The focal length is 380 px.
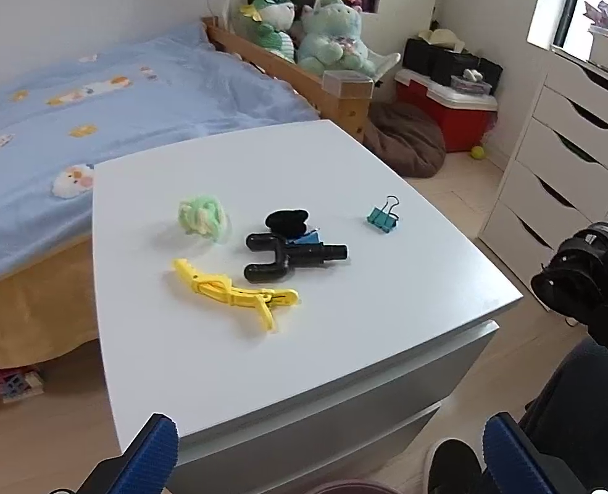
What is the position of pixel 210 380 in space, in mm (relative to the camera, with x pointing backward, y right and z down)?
(-228, -61, 83)

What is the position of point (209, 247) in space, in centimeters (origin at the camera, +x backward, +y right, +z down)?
(-32.4, -8.2, -0.1)

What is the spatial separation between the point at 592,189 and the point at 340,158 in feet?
2.410

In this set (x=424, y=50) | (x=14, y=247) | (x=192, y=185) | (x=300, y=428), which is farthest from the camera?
(x=424, y=50)

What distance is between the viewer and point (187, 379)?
0.227 meters

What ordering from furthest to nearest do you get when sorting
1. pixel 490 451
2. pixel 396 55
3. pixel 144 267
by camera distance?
pixel 396 55 > pixel 144 267 > pixel 490 451

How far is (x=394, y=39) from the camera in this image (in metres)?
1.582

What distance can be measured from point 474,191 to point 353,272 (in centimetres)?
131.1

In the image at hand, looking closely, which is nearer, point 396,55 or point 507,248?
point 507,248

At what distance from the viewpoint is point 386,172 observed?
0.450 m

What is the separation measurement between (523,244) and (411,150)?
604 mm

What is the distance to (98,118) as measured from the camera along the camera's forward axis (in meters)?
0.782

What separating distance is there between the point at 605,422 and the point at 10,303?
0.771 metres

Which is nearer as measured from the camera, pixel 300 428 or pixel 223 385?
pixel 223 385

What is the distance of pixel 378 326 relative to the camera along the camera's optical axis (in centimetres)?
26.9

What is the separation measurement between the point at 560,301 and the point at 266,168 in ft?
1.175

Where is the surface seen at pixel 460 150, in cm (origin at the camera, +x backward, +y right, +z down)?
(-165.6, 72.1, -47.8)

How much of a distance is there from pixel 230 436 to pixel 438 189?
1.341 metres

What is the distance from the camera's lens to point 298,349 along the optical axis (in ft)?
0.822

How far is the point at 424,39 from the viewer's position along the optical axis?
1565 mm

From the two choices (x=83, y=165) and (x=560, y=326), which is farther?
(x=560, y=326)

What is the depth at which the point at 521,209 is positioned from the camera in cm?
98.8

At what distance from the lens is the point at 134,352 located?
0.239 metres
